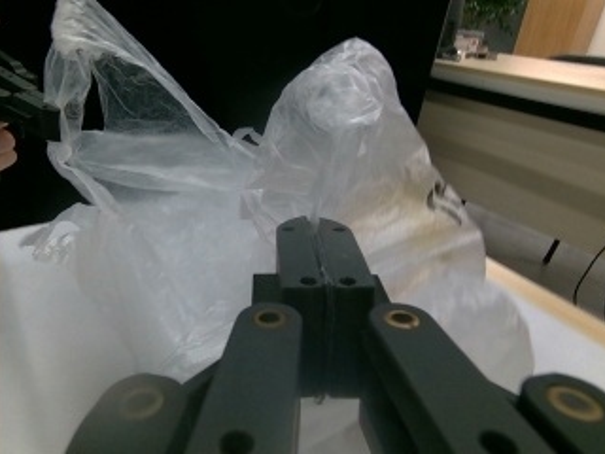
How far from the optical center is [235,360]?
6.0 cm

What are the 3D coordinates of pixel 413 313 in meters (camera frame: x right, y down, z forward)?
(0.019, 0.015, 0.072)

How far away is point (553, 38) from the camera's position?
12.909ft

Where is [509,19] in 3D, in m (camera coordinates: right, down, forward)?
(2.132, -2.143, 4.381)

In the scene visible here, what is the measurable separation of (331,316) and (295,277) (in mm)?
11

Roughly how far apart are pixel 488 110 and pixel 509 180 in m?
0.269

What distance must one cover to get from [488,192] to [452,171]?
0.170 meters

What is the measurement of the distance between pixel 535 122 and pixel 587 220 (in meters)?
0.364

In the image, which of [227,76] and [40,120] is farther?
[227,76]

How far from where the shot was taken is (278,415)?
0.050 metres

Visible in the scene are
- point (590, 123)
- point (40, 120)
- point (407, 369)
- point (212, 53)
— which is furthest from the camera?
point (212, 53)

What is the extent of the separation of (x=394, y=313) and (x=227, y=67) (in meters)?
1.462

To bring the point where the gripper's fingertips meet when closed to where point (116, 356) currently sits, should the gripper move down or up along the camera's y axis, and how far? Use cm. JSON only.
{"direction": "down", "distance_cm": 11.0}

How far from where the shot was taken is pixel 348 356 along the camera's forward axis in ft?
0.267

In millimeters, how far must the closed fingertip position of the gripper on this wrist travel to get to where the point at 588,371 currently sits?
395

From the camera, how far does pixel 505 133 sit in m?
1.528

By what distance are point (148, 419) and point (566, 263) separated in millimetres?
2150

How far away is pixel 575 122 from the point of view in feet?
3.317

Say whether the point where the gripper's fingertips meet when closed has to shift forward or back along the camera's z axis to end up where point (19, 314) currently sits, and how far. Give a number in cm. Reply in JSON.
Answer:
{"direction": "forward", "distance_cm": 27.9}

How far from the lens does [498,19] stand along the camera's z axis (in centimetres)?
445.5

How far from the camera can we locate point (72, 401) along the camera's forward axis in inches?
12.34

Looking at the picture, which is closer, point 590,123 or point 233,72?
point 590,123

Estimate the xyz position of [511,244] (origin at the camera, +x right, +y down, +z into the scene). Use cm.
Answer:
(97.2, 8.4, 198.8)

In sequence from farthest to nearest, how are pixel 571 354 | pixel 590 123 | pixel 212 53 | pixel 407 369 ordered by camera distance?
pixel 212 53, pixel 590 123, pixel 571 354, pixel 407 369

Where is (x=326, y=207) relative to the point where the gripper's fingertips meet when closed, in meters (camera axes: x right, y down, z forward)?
(0.008, -0.014, 0.037)

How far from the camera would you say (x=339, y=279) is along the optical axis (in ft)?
0.272

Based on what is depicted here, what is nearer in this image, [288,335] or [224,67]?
[288,335]
